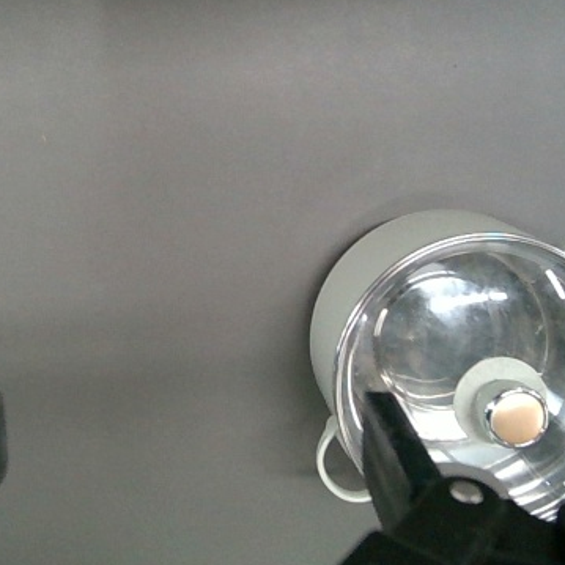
Ignore everything else; how wide is the knob, in millimeters? Return JSON. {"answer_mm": 43}
Calculate the distance from the white pot near [364, 291] to the knob near [516, 414]. Give it in millimeters. Return JSON. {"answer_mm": 136}
How far off is the white pot from whoever took this picture, in millimeters? Return JSON. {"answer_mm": 490}
